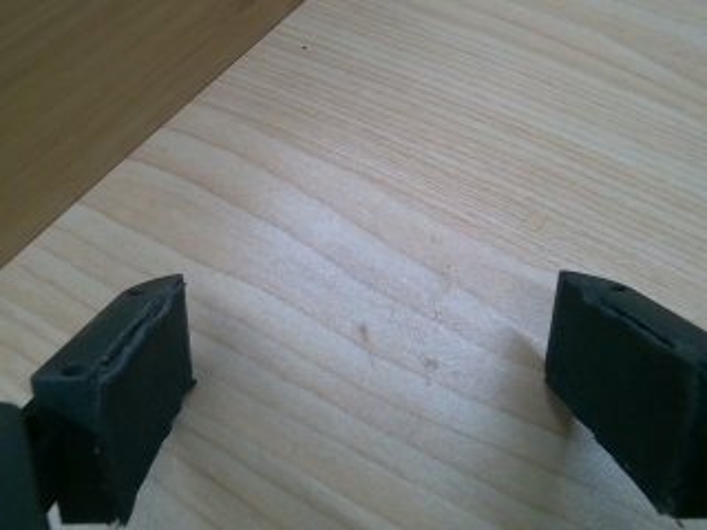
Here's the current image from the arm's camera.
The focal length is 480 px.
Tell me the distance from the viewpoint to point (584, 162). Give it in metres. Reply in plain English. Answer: Approximately 0.134 m.
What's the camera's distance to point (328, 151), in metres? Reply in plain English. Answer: 0.132 m, roughly.
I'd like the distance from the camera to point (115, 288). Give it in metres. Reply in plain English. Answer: Estimated at 0.109 m.
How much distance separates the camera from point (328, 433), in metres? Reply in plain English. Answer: Point (328, 433) sits about 0.095 m away.
